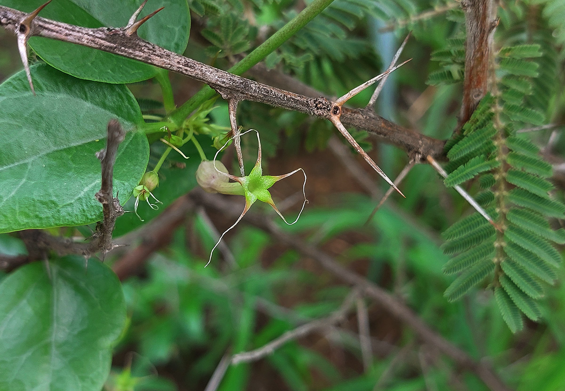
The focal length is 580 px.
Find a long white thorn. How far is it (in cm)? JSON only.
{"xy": [361, 152], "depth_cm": 17.2}
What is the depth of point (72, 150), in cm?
17.6
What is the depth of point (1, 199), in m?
0.17
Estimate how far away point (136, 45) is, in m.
0.17
